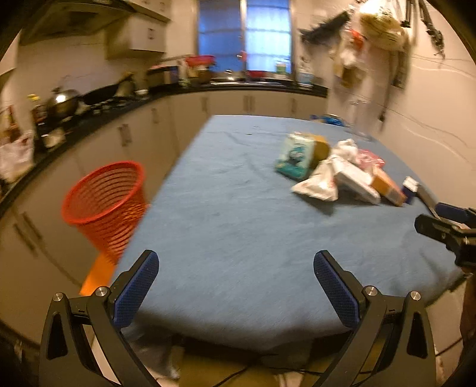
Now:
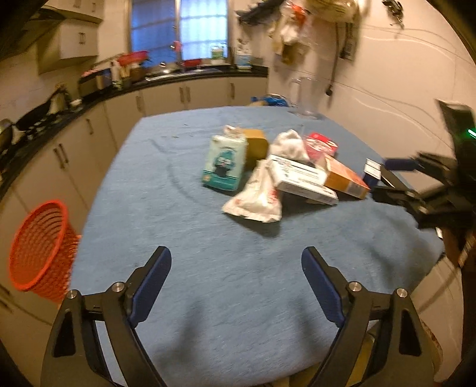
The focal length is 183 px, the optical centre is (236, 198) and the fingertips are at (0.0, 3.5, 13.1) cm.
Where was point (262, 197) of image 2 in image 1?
[323, 182]
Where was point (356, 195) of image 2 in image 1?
[394, 201]
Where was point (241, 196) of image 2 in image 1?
[307, 181]
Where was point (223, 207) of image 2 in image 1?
[293, 187]
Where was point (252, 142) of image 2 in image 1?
[318, 144]
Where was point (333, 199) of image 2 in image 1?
[376, 198]
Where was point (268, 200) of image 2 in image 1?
[328, 185]
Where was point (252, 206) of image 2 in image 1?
[316, 187]
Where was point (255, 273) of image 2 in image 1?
[313, 235]
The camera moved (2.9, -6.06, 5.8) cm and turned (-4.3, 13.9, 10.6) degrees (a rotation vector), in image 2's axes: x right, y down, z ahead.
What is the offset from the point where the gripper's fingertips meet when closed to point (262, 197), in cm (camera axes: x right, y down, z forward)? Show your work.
In image 1: (323, 182)
Lens distortion: too large to triangulate
Depth: about 21.6 cm
Right of the camera = (x - centre x) * depth / focal length = (262 - 236) * 21.6 / 183 = 3.1 cm
Down from the camera = (y - centre y) * depth / focal length = (197 - 198) * 21.6 / 183 = -0.1 cm
From the fingertips = (right, down, depth) - fingertips = (3.1, -0.1, 21.6) - (0.0, 3.5, 13.1) = (3.1, -3.6, 8.5) cm
If I closed now, would that point be between the fingertips? no
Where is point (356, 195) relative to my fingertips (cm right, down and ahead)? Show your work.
In image 1: (394, 201)
Lens distortion: too large to triangulate
Depth: about 25.5 cm
Right of the camera: about 19.8 cm
Down from the camera: about -0.4 cm
From the fingertips = (right, down, depth) - fingertips = (19.8, -0.4, 25.5) - (0.0, 3.5, 13.1) = (19.8, -3.9, 12.4) cm
If I closed now, would that point be between the fingertips? no
